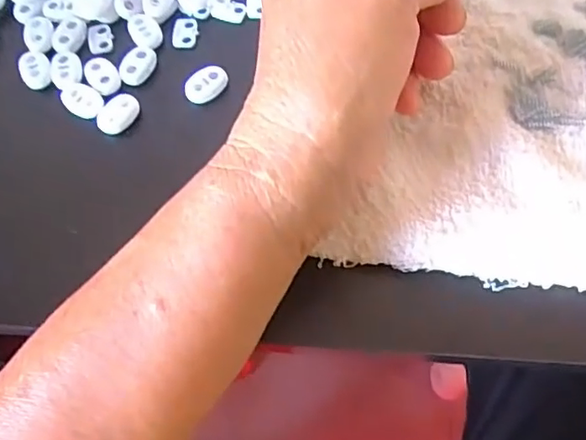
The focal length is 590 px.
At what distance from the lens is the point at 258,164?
0.190 metres

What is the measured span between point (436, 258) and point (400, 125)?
65 millimetres

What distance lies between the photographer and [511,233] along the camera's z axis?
238mm

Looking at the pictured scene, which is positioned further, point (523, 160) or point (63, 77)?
point (63, 77)

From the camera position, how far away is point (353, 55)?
0.185m

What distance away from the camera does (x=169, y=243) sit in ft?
0.631

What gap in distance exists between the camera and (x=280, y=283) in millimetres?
215

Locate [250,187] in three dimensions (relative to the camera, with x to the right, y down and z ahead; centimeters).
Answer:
(-1.4, -1.0, 18.8)

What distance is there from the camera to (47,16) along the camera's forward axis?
31.7cm

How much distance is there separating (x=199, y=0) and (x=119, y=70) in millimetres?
59

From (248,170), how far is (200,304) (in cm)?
4.6

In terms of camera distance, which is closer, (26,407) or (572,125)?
(26,407)

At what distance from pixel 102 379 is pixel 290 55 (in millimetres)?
121

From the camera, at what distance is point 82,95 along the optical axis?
294mm

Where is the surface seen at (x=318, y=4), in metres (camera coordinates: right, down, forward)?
(0.008, -0.070, 0.190)

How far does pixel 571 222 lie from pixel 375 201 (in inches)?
3.09

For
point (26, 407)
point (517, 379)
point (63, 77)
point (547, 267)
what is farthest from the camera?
point (517, 379)

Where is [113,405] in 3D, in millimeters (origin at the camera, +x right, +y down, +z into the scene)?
(-57, 59, 187)

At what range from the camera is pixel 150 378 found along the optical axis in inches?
7.43

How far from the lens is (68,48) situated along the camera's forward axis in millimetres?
307

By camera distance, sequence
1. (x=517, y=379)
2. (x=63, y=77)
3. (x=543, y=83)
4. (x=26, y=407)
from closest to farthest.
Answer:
1. (x=26, y=407)
2. (x=543, y=83)
3. (x=63, y=77)
4. (x=517, y=379)

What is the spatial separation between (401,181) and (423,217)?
0.064 ft

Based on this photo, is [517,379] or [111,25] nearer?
[111,25]
